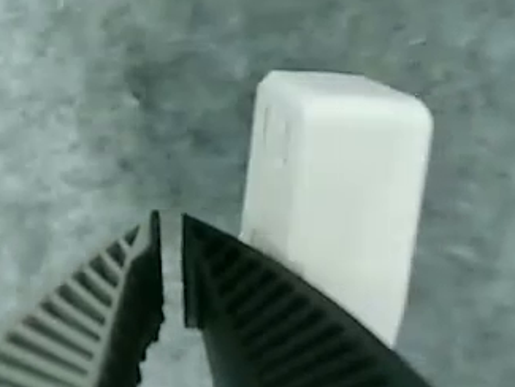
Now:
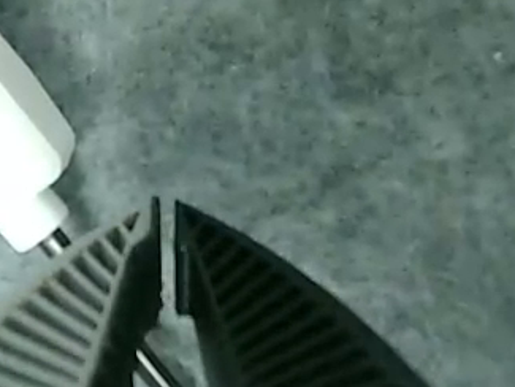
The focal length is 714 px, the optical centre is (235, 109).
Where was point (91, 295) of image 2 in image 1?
on the gripper
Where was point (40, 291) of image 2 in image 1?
on the gripper
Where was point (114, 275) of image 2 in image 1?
on the gripper
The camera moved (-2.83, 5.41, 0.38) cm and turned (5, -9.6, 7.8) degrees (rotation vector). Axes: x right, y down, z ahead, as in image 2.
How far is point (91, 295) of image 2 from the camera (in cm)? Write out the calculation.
Same point in image 1: it moves with the camera, so can't triangulate
Depth by eye ≈ 9.9 cm
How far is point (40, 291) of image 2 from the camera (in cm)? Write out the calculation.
Same point in image 1: it moves with the camera, so can't triangulate
Depth by eye ≈ 10.0 cm
